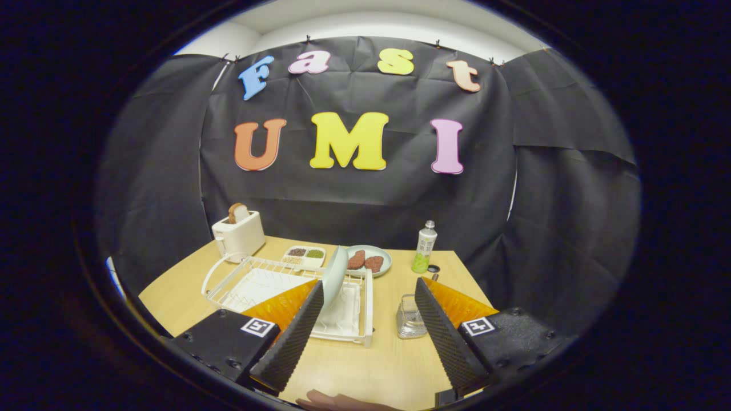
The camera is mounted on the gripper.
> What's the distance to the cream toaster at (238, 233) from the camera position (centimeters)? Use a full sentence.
The distance between the lens and the cream toaster at (238, 233) is 50.8 cm.
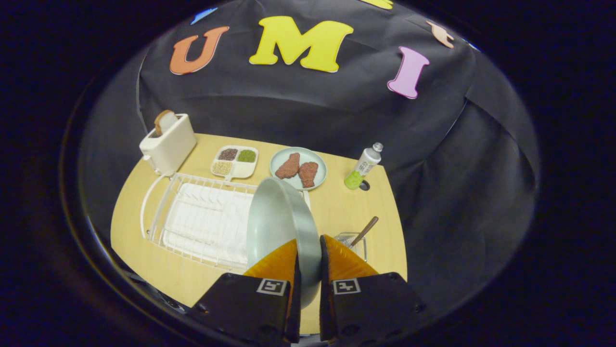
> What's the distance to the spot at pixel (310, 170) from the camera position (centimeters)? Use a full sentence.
The distance between the lens and the spot at pixel (310, 170) is 55.3 cm.
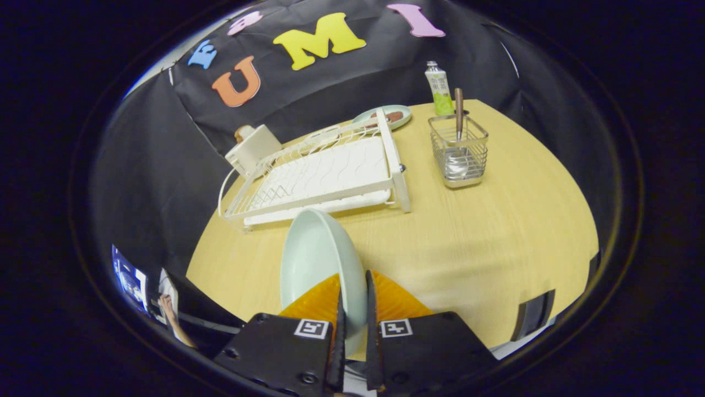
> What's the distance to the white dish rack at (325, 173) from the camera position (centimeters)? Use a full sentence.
The distance between the lens and the white dish rack at (325, 173) is 41.1 cm.
